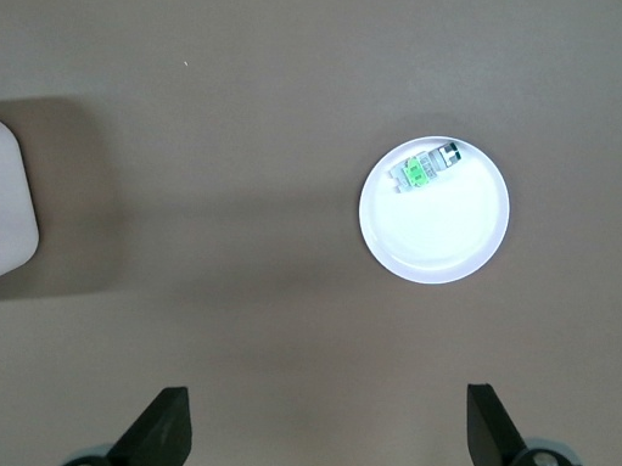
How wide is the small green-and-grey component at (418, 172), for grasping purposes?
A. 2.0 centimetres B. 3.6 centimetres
B

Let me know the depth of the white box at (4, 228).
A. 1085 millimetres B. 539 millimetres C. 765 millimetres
B

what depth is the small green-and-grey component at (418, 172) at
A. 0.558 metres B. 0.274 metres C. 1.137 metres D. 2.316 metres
A

